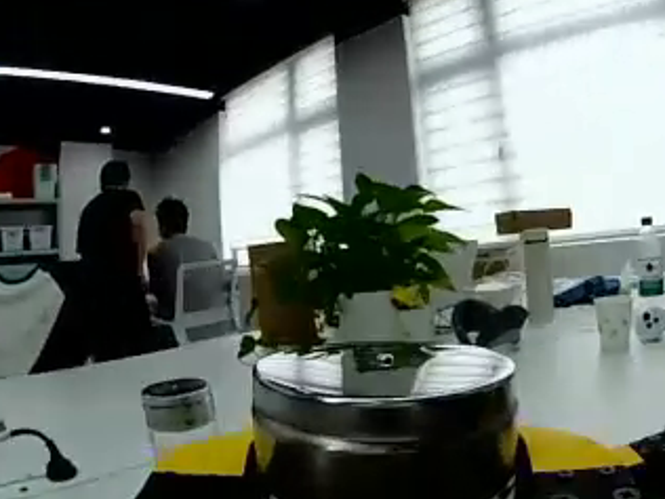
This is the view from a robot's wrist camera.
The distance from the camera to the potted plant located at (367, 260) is 0.88 meters.
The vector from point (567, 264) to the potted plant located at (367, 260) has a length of 1.62 meters.
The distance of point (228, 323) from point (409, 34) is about 2.17 meters.
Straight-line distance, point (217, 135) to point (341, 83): 1.79 meters.
